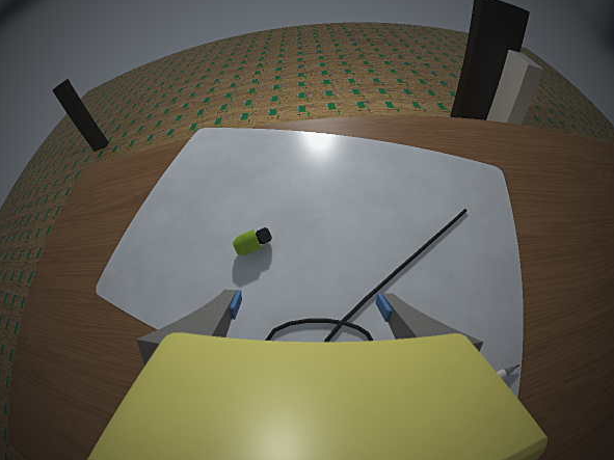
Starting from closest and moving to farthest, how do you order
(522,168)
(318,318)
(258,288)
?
(318,318) < (258,288) < (522,168)

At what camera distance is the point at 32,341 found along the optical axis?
8.69 inches

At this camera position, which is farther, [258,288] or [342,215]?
[342,215]

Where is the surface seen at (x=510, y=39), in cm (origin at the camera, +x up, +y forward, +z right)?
(120.3, 103.1, 129.5)

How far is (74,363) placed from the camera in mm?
208

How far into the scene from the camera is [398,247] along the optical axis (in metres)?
0.26

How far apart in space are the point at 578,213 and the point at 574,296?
0.15 meters

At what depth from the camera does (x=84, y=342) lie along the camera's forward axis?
224 millimetres

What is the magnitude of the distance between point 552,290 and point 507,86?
1.79 m

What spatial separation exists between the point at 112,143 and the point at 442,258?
286.5cm

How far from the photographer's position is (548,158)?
1.039ft

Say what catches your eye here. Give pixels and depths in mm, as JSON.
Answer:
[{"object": "plug", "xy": [251, 241], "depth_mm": 257}]

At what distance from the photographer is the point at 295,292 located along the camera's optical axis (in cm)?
24.5

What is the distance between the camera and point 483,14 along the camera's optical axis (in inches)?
37.13

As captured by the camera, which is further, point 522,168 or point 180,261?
point 522,168

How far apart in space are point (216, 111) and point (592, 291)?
238.2 cm

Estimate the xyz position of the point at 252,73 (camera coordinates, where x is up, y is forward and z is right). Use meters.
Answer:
(1.617, 2.383, -0.540)

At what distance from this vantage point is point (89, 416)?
0.17 metres
